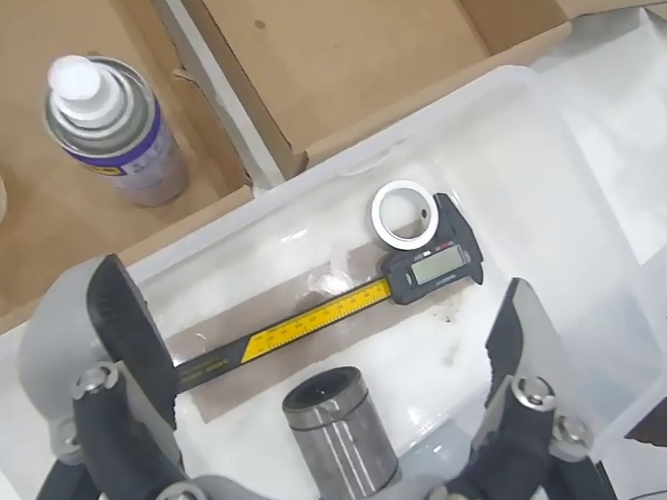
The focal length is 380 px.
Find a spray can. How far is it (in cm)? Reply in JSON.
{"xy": [100, 113], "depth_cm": 13.5}
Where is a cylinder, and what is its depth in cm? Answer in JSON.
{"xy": [337, 429], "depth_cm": 18.6}
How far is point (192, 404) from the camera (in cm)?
23.2
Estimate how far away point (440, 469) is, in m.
0.262
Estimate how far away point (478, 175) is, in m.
0.289
